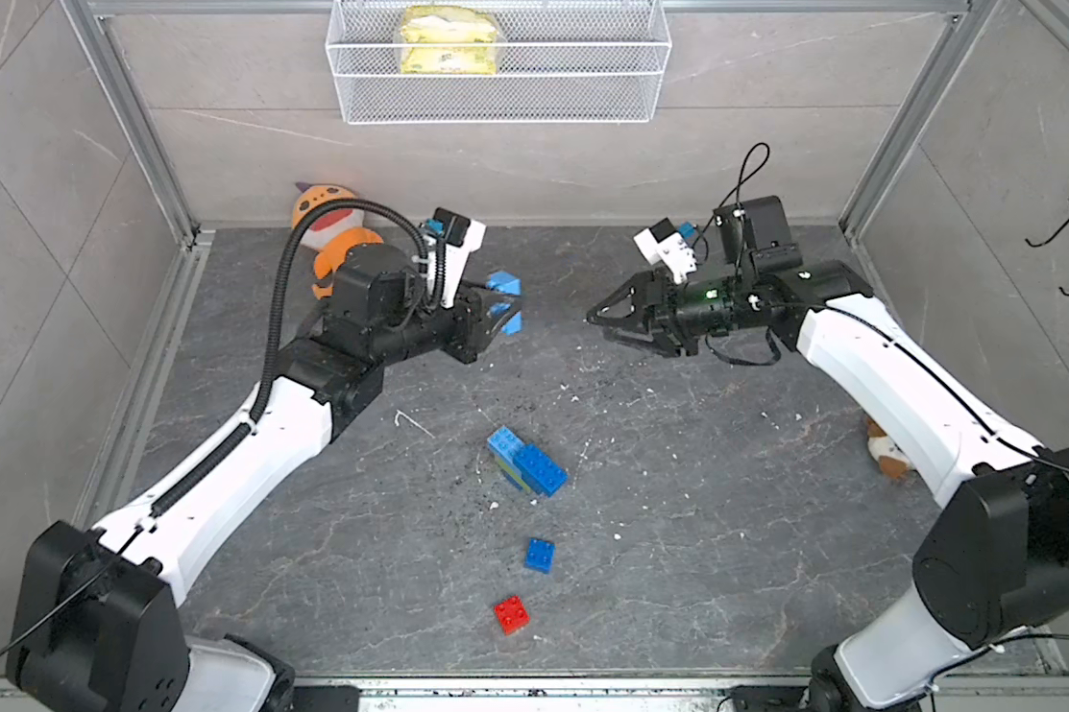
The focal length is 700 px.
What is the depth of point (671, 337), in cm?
72.9
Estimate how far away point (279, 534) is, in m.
0.887
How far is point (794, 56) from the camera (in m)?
1.016
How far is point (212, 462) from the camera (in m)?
0.494
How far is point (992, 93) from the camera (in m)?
0.944
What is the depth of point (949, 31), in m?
0.973
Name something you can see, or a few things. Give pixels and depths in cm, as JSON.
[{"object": "red 2x2 lego brick", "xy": [512, 613], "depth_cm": 81.2}, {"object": "blue 2x2 lego brick", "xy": [540, 556], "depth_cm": 84.9}, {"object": "white wire mesh basket", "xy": [431, 60], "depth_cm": 88.3}]
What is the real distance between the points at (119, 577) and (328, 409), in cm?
18.0
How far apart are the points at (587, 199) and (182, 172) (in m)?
0.684
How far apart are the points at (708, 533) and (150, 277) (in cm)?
95.6
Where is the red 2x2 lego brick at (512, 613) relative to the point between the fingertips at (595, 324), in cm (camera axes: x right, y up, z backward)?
-9.5, -33.6, -1.5
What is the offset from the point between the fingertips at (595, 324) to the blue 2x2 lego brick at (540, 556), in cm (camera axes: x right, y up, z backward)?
-5.9, -28.4, -5.2
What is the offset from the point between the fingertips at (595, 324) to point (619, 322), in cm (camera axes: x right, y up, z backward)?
1.7, 0.5, 5.5
